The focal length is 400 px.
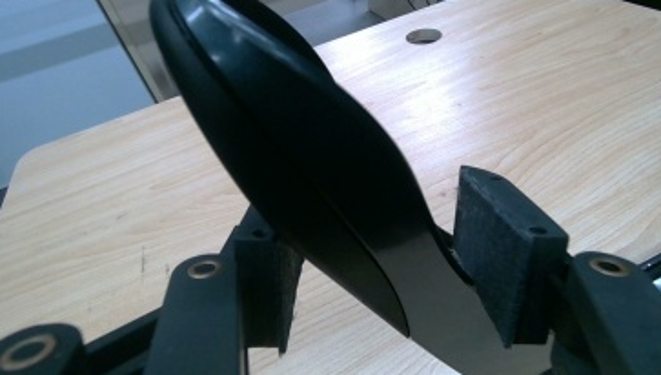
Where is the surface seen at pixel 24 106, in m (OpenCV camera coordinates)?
(-0.981, -0.260, 1.274)

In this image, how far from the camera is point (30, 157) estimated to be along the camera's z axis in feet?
1.655

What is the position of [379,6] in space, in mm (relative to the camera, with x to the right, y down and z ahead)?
(257, -945, 2029)

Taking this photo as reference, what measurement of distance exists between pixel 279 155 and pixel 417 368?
219 mm

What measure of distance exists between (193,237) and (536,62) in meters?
0.414

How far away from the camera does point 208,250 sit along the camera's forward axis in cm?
33.7

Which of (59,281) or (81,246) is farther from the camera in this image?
(81,246)

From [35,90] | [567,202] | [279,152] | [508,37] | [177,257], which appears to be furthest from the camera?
[35,90]

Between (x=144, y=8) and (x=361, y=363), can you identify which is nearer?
(x=361, y=363)

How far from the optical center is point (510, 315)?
0.077 m

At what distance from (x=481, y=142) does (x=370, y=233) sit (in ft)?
1.075

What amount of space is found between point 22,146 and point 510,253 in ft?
5.467

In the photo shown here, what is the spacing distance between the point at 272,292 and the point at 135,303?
11.22 inches

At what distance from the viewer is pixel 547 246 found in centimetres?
7.1

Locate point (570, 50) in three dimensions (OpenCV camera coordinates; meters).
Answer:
(0.282, -0.162, 0.451)

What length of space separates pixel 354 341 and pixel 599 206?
0.210 m

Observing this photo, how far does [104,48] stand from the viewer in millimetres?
1277

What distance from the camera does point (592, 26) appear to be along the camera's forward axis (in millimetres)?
479

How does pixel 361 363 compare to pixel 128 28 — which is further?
pixel 128 28

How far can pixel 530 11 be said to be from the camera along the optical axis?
0.537m

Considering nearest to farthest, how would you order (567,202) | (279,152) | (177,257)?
(279,152)
(567,202)
(177,257)

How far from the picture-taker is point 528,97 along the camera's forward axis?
40.2cm

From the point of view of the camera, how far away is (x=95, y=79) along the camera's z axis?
4.325 feet
